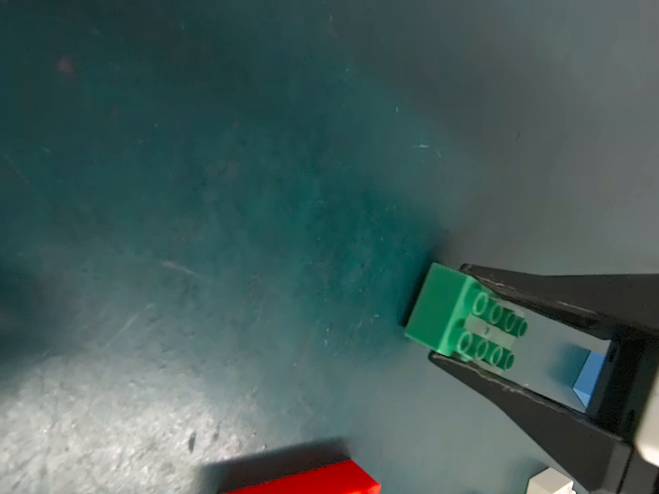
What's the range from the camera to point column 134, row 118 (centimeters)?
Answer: 12.1 cm
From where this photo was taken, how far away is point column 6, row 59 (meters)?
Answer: 0.105 m
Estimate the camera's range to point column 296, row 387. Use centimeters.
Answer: 16.8 cm
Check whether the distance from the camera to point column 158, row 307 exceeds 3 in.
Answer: yes
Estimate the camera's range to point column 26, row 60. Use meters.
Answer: 0.107 m
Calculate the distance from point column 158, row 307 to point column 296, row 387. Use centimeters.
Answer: 5.9 cm
